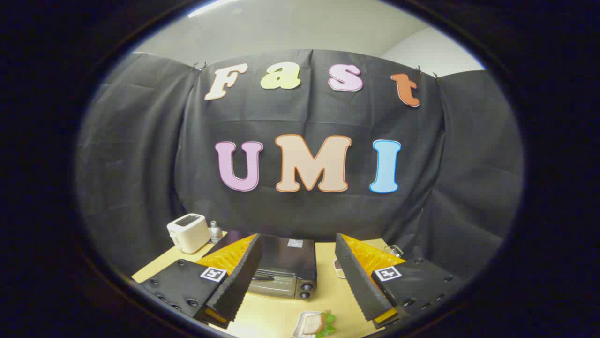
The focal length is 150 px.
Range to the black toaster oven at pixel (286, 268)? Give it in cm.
about 34.4 centimetres
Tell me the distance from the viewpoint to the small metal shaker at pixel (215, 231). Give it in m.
about 0.563 metres
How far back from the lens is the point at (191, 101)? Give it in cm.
about 70.9 centimetres
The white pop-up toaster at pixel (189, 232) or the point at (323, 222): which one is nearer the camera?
the white pop-up toaster at pixel (189, 232)
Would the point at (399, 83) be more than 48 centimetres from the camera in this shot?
yes
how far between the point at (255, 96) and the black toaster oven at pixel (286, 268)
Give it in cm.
about 87.1 centimetres
